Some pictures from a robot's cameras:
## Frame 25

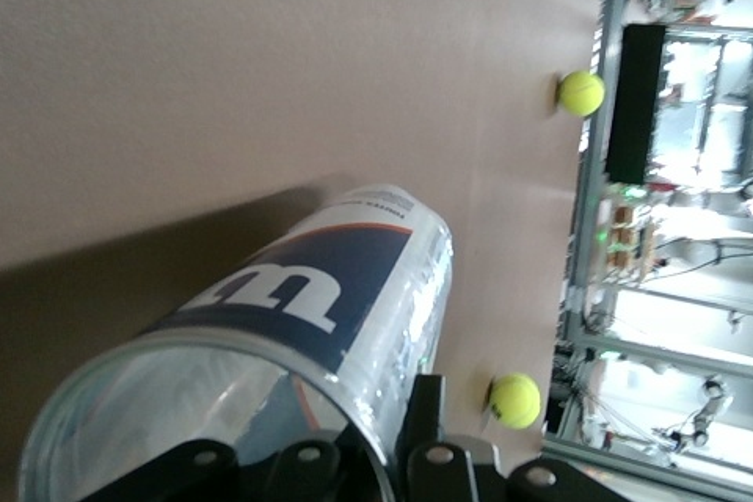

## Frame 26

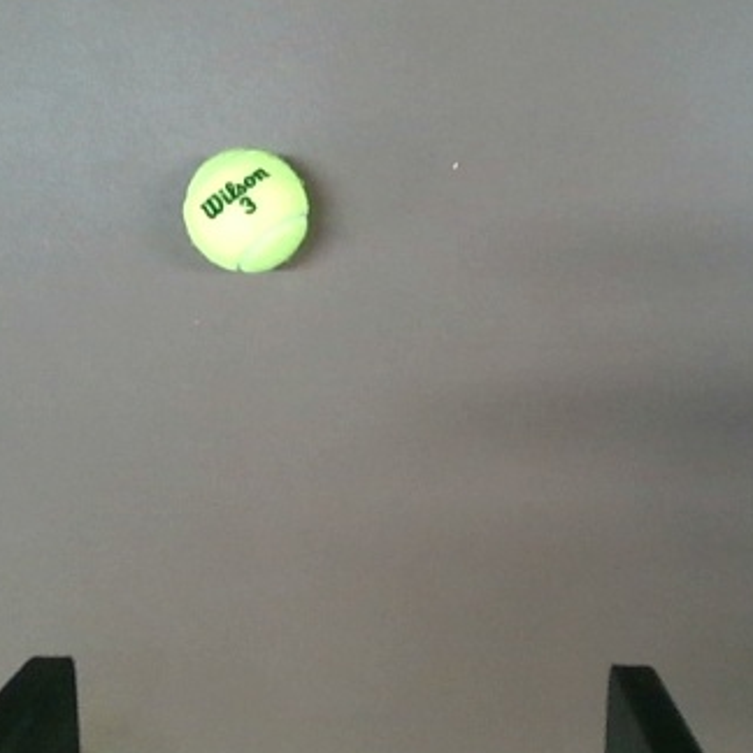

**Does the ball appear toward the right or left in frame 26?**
left

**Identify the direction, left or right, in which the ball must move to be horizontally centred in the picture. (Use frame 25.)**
left

